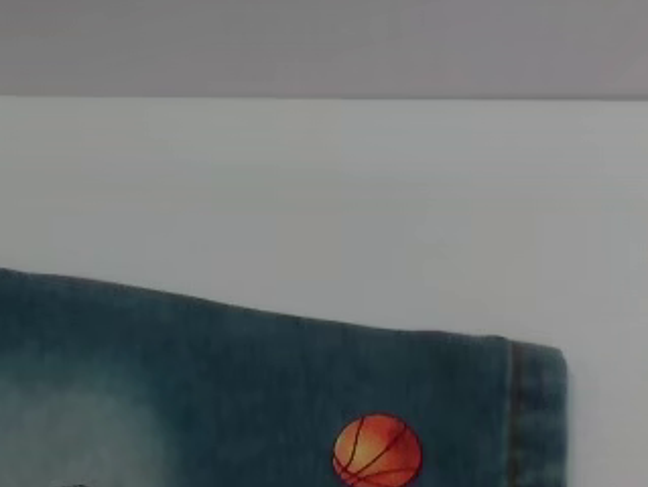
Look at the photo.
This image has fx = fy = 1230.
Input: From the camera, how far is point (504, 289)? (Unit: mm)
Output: 438 mm, roughly.
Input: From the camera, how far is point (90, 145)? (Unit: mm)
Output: 524 mm, roughly.
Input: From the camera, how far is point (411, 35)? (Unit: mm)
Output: 485 mm, roughly.
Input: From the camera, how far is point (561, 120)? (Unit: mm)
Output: 496 mm, roughly.
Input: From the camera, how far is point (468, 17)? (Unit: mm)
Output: 474 mm, roughly.
